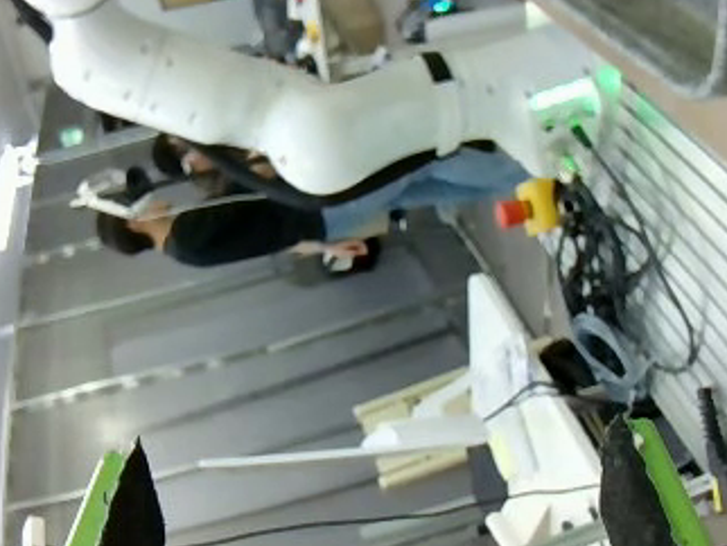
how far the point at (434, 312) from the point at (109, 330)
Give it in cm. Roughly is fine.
About 182 centimetres.
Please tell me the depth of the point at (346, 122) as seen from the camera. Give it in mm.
Close to 876 millimetres.
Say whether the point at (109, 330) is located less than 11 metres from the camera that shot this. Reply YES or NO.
YES
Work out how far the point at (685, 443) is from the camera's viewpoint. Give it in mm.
I'd estimate 942 millimetres.
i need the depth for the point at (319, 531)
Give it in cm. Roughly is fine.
About 346 centimetres from the camera.
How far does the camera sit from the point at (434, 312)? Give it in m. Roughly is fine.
It's 4.53 metres away.
